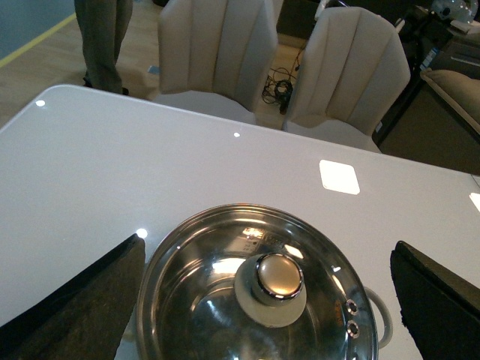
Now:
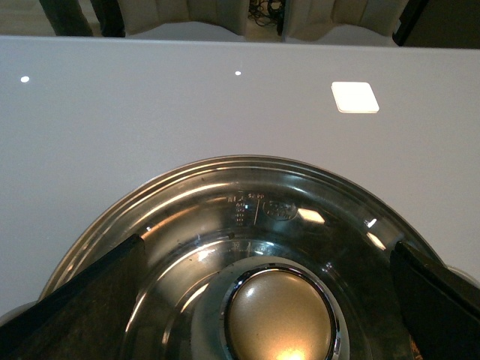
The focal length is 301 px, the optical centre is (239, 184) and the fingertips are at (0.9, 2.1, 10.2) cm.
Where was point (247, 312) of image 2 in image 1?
[266, 268]
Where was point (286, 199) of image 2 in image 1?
[278, 238]
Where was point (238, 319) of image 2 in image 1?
[261, 270]
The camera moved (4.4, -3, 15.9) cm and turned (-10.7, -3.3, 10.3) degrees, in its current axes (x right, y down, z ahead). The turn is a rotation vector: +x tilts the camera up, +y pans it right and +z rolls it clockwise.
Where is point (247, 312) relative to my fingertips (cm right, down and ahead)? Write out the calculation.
Same point in image 1: (266, 268)
Lens distortion: small
Corrected for the turn = (266, 268) rotated by (10.7, 3.3, -10.3) degrees = (292, 203)
Parallax in y = 203 − 312 = -109 px
Pixels from centre = 203 − 184 = 19 px
Depth = (focal length × move down − pixels from centre × move ahead) / parallax = (301 × (-3) − 19 × 15.9) / (-109) = (-903 − 302.1) / (-109) = -1205.1 / (-109) = 11.1 cm
Right of the camera = (x − centre x) × depth / focal length = (247 − 239) × 11.1 / 301 = 0.3 cm
Down from the camera = (y − centre y) × depth / focal length = (312 − 184) × 11.1 / 301 = 4.7 cm
From the fingertips = (right, down, depth) − fingertips = (0.3, 4.7, 11.1) − (0.9, 2.1, 10.2) = (-0.6, 2.6, 0.9) cm
Between the fingers? no
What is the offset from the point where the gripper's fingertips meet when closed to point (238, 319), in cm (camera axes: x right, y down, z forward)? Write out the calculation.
Same point in image 1: (261, 270)
Lens distortion: small
Corrected for the turn = (261, 270) rotated by (10.7, 3.3, -10.3) degrees = (287, 206)
Parallax in y = 206 − 319 = -113 px
Pixels from centre = 206 − 184 = 22 px
Depth = (focal length × move down − pixels from centre × move ahead) / parallax = (301 × (-3) − 22 × 15.9) / (-113) = (-903 − 349.8) / (-113) = -1252.8 / (-113) = 11.1 cm
Right of the camera = (x − centre x) × depth / focal length = (238 − 239) × 11.1 / 301 = 0.0 cm
Down from the camera = (y − centre y) × depth / focal length = (319 − 184) × 11.1 / 301 = 5.0 cm
From the fingertips = (right, down, depth) − fingertips = (0.0, 5.0, 11.1) − (0.9, 2.1, 10.2) = (-0.9, 2.9, 0.9) cm
Between the fingers? no
